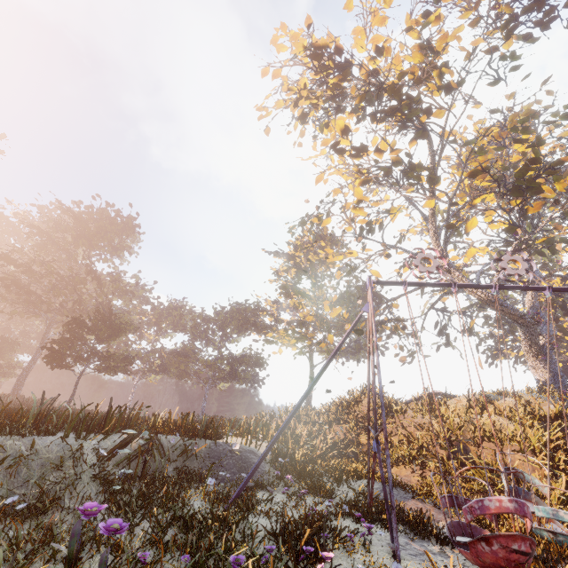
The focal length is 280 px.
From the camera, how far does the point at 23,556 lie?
381 centimetres

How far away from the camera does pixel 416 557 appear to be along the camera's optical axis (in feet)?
16.8

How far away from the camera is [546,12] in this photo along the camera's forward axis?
14203 mm

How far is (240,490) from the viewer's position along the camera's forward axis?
262 inches

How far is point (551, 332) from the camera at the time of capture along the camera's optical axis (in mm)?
22297

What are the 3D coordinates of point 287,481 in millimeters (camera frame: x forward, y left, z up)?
(9922, -109, -6899)

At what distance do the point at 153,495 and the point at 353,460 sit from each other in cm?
1142

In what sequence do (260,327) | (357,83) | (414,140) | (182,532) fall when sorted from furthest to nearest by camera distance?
1. (260,327)
2. (357,83)
3. (414,140)
4. (182,532)

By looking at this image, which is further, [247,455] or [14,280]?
[14,280]

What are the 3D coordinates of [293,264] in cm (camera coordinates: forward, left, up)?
(4988, -164, 351)

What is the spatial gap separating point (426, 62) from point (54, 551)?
81.9ft

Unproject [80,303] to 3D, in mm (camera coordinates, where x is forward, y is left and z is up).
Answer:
(33000, 23667, -2217)

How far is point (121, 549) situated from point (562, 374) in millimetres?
28204

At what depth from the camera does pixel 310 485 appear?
9.52 m

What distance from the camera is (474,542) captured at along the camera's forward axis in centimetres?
485

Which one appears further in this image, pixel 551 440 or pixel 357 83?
pixel 357 83

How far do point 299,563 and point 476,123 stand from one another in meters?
28.7

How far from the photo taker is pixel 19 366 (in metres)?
38.2

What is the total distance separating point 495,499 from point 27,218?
67.5 m

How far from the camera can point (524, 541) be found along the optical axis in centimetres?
448

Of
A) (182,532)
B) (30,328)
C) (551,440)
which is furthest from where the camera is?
(30,328)

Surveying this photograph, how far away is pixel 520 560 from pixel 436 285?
595 cm

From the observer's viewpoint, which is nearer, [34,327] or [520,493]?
[520,493]
